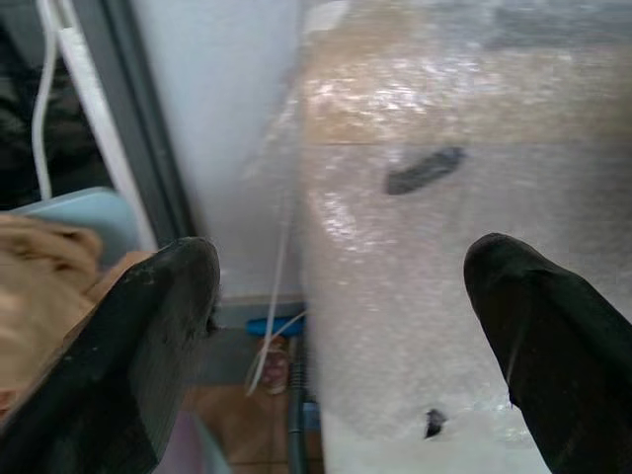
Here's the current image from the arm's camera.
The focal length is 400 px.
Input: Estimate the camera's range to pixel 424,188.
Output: 27.6 cm
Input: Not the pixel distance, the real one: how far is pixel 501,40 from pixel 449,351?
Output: 23.4 cm
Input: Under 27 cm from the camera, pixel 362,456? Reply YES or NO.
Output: NO
